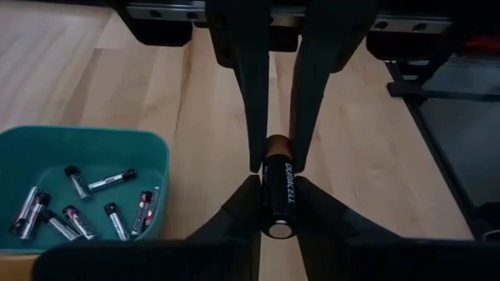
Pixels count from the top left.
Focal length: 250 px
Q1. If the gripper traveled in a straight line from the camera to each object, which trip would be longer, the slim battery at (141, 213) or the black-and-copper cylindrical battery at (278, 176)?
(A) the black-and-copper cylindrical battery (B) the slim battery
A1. B

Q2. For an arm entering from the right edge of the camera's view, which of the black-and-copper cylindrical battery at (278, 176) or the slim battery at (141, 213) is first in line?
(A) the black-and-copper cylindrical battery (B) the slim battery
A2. A

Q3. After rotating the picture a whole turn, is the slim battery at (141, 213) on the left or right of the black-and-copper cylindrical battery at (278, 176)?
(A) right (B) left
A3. B

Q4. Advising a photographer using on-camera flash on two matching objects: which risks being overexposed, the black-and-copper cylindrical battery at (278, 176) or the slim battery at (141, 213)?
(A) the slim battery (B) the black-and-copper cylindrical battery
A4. B

